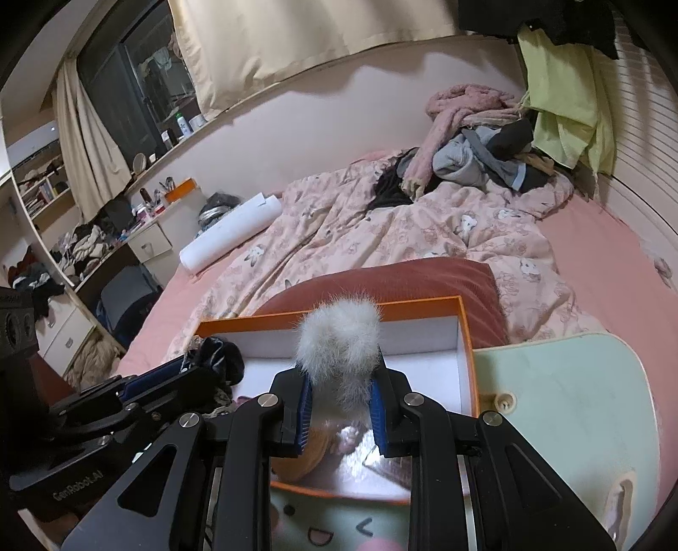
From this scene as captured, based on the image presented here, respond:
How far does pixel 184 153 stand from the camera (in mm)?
1194

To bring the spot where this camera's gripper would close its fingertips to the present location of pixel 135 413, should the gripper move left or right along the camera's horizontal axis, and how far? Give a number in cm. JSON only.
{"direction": "left", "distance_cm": 8.7}

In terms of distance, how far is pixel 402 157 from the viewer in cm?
85.4

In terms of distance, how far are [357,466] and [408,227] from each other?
42.6cm

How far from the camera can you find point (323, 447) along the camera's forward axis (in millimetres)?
169

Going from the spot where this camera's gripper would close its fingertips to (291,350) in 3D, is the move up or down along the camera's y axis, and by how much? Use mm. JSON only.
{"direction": "down", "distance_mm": 26}

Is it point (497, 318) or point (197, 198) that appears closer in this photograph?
point (497, 318)

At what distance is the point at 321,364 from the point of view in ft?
0.313

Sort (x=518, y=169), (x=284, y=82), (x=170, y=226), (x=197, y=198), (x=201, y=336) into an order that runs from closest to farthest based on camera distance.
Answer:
1. (x=201, y=336)
2. (x=518, y=169)
3. (x=284, y=82)
4. (x=170, y=226)
5. (x=197, y=198)

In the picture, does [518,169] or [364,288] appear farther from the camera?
[518,169]

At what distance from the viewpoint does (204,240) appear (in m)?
1.006

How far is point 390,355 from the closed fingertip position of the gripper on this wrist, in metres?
0.100

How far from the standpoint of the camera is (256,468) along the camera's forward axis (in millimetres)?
49

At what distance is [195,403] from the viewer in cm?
10.8

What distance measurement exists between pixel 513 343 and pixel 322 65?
120.2 cm

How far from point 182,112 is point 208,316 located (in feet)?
4.239

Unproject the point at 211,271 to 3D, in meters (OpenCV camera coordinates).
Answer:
(-0.510, -0.048, 0.971)

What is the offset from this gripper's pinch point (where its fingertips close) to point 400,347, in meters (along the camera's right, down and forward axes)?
(0.050, 0.015, 0.076)

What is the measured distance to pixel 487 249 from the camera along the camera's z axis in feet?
1.309

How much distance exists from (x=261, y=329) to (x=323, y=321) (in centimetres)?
13.8

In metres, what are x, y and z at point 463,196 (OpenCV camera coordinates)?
(0.333, -0.232, 0.609)

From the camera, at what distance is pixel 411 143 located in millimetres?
1018

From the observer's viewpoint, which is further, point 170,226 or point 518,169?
point 170,226

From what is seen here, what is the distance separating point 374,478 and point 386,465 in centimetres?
1.4

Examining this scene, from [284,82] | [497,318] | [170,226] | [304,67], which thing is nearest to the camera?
[497,318]

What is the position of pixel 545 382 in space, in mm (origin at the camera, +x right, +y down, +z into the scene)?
(163, 78, 145)

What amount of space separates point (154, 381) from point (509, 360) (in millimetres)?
255
